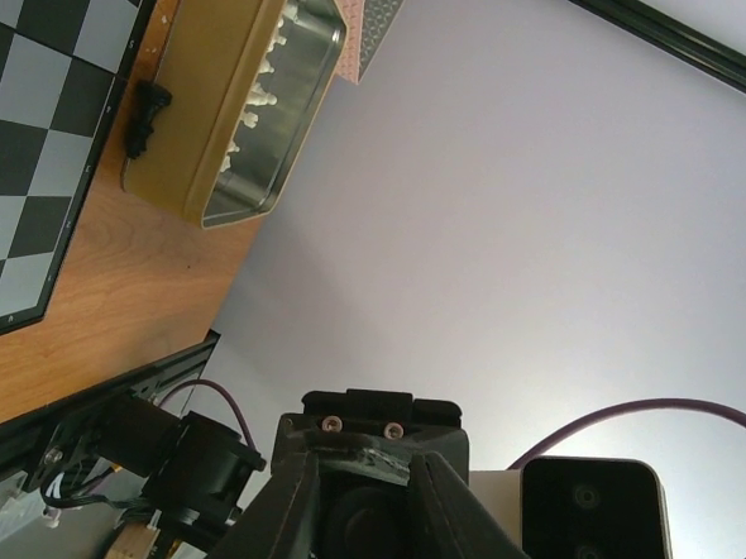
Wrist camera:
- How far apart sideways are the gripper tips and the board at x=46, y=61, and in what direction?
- Left: 12.6 centimetres.
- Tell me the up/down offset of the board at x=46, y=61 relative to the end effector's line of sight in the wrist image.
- Up: 7.6 centimetres.
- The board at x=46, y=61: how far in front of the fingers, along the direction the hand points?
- Around 14.2 centimetres.
